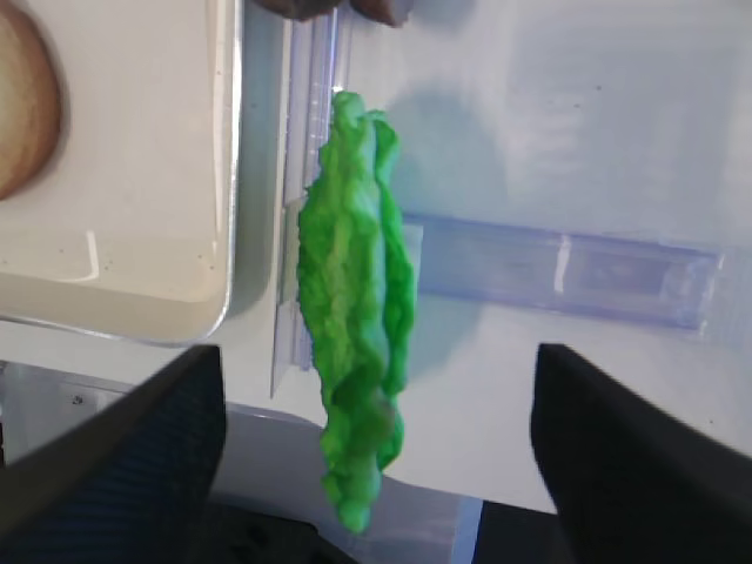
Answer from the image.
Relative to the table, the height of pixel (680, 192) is 0 centimetres.
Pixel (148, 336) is 2 centimetres above the table.
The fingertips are 12 centimetres off the table.
